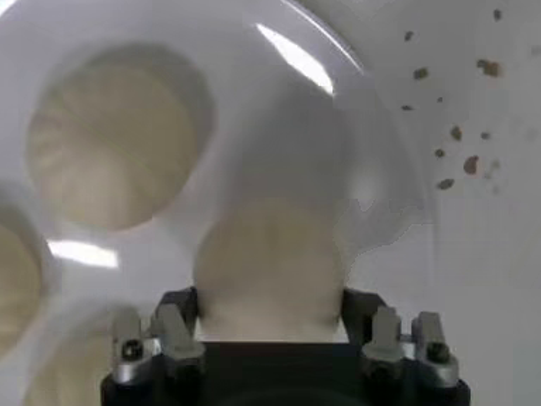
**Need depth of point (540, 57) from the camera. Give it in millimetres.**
274 mm.

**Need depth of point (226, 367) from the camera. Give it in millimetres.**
156 mm.

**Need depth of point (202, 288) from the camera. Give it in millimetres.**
221 mm.

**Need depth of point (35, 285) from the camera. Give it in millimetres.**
229 mm.

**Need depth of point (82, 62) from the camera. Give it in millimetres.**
228 mm.

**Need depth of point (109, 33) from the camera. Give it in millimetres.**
225 mm.

